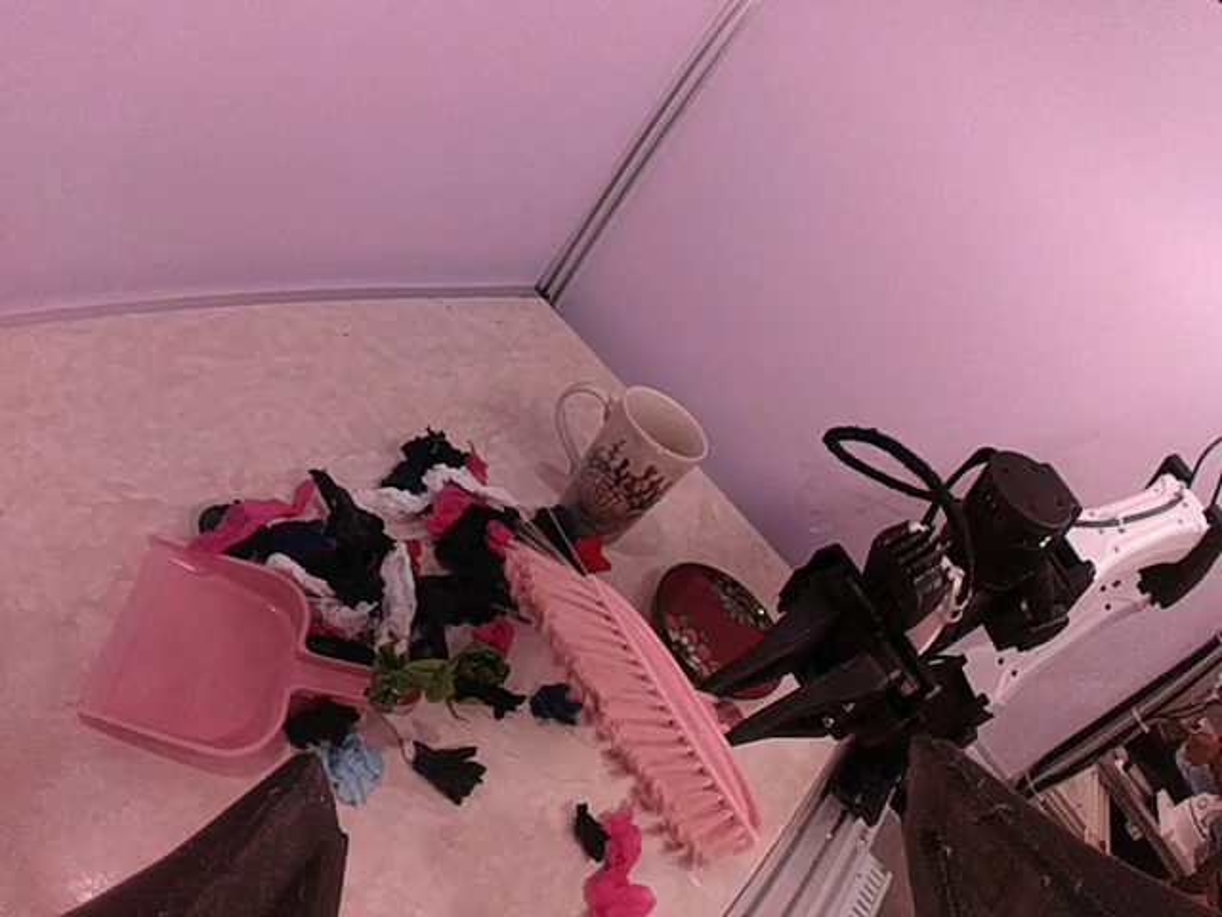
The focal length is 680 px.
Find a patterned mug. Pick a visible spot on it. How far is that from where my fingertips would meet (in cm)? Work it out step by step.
Where the fingertips would meet: at (621, 793), depth ≈ 9.4 cm
Patterned mug: at (646, 444), depth ≈ 57.5 cm
Forward = object depth - fingertip depth = 57.5 - 9.4 = 48.1 cm
Right of the fingertips ≈ 2.7 cm
Down from the fingertips ≈ -6.4 cm
Total distance = sqrt(forward^2 + right^2 + down^2) = sqrt(48.1^2 + 2.7^2 + (-6.4)^2) = 48.6 cm
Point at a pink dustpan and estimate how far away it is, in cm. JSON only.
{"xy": [201, 667], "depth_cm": 35.5}
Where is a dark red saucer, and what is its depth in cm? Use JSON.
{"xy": [707, 616], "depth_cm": 65.9}
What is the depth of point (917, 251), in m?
0.731
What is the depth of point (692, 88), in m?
0.842
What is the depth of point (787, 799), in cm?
54.6
